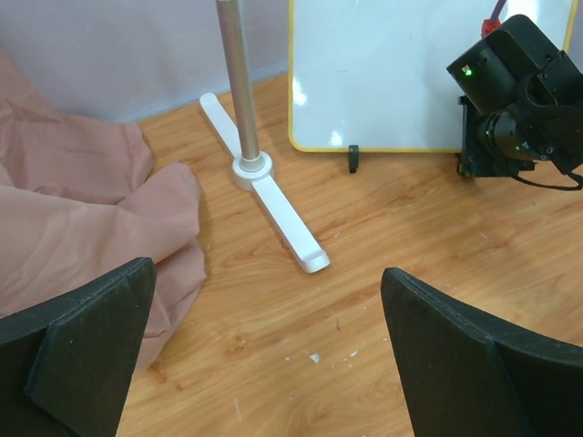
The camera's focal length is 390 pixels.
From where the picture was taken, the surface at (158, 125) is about 64.4 centimeters away.
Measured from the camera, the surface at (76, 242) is 24.7 centimeters away.
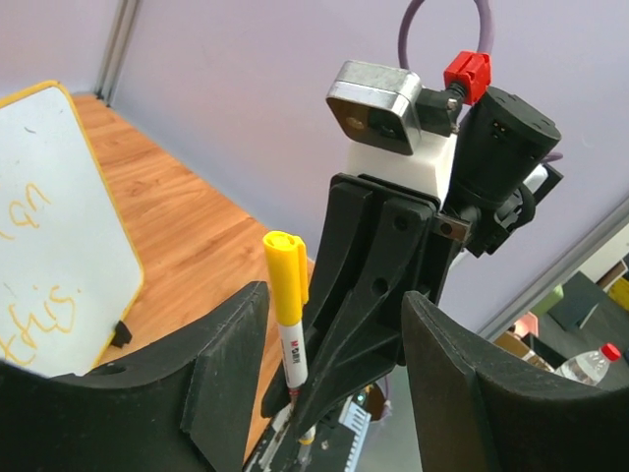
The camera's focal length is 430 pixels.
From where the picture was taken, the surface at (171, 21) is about 89.4 centimeters away.
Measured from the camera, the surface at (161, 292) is 64.0 centimeters away.
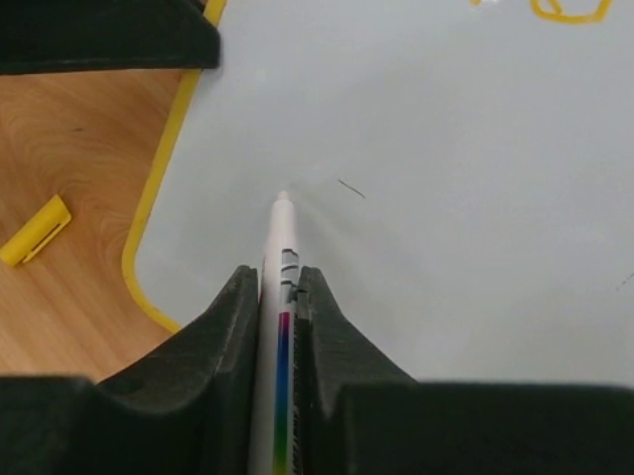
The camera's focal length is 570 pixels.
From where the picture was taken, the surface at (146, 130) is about 32.1 centimeters away.
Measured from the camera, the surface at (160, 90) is 33.0 centimeters away.
